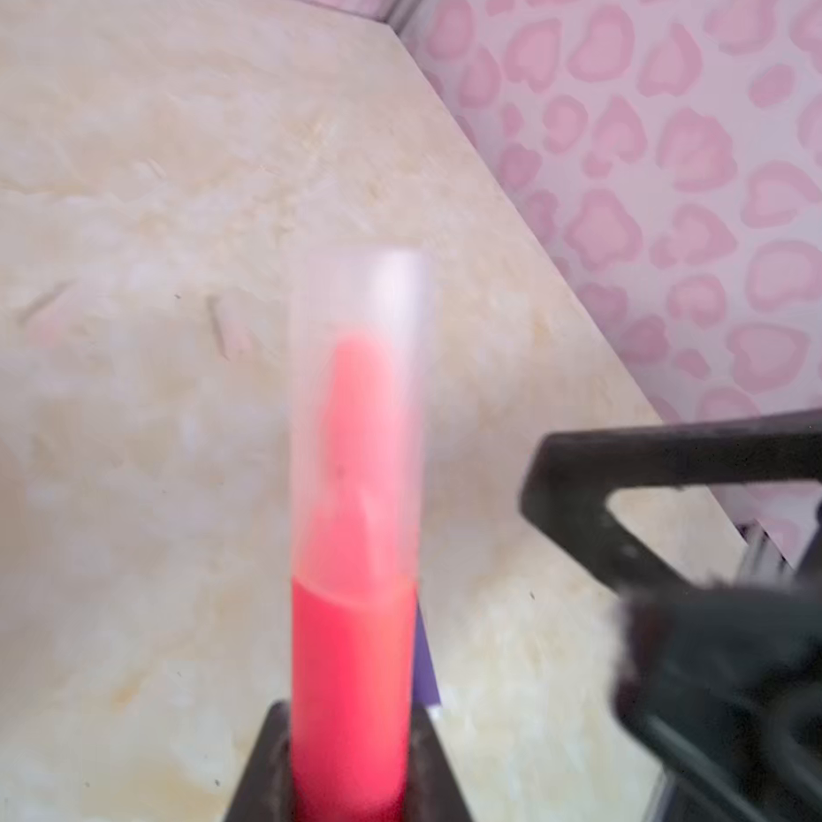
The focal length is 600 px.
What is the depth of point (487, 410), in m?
0.48
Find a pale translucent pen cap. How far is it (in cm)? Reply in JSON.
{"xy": [360, 382], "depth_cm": 6.1}
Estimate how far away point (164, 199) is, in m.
0.39
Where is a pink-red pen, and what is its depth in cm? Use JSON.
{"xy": [350, 695], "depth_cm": 6.8}
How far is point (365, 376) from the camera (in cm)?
6.1
